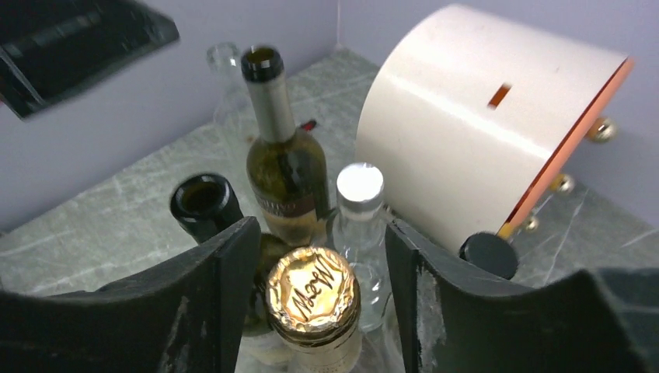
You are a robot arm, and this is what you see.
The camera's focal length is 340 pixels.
[INFO] farther one between pixel <456, 88> and pixel <395, 176>: pixel <395, 176>
[INFO] direct distance pixel <395, 176>–pixel <105, 142>: 47.5 cm
[INFO] nearest to cam (pixel <105, 142>|pixel <308, 166>): pixel <308, 166>
[INFO] depth to pixel <437, 203>: 31.4 cm
[INFO] straight-line distance pixel <308, 166> to pixel <33, 145>: 44.1 cm
[INFO] more distant of pixel <326, 315> / pixel <33, 145>: pixel <33, 145>
